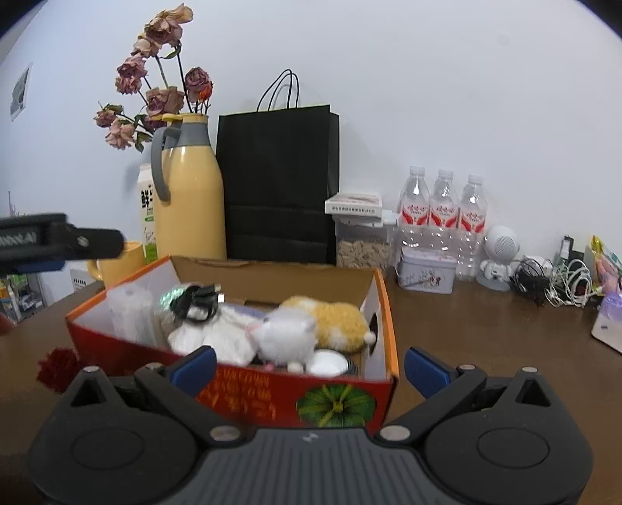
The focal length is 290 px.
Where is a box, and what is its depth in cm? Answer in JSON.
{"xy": [422, 270], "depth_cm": 49.1}
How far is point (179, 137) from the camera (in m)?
0.420
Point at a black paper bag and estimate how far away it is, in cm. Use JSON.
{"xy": [277, 158], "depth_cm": 51.9}
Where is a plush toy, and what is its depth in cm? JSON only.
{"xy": [286, 339], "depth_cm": 24.0}
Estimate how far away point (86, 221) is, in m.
0.871
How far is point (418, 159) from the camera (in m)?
0.545
